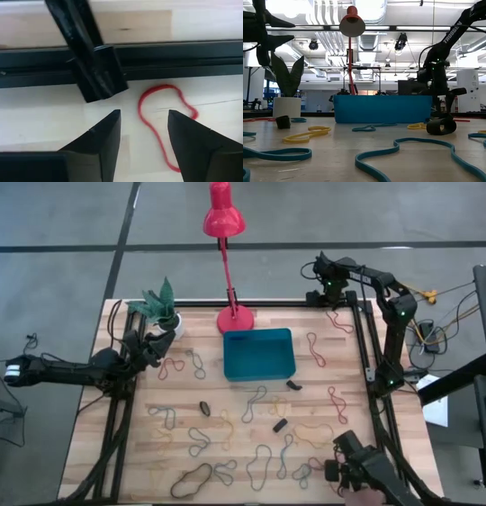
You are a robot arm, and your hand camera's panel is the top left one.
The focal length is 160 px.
What's the straight distance from the surface at (36, 108) over to the surface at (186, 142) in millimetres?
105
How far is the surface at (40, 121) away from the surface at (128, 170) in millimetres?
86
For the log: distance between the surface at (103, 71) and the surface at (58, 14) in millimetres?
32
The surface at (103, 71) closer than 200 millimeters to the lens? (Y/N)
Y
